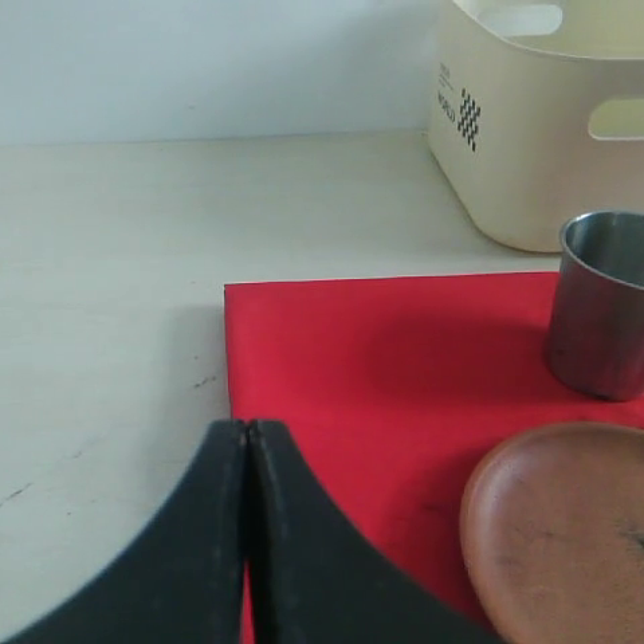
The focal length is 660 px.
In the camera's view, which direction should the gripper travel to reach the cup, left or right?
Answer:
right
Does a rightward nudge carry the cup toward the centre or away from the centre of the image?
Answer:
away from the centre
